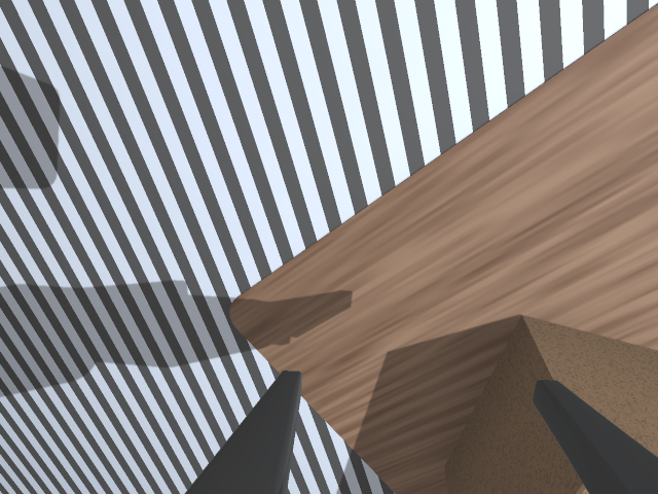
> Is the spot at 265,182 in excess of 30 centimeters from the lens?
No.
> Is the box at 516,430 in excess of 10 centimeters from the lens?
Yes.
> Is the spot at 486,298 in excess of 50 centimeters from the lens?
No.
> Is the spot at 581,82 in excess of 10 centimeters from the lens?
Yes.
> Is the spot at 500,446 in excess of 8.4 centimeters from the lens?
Yes.
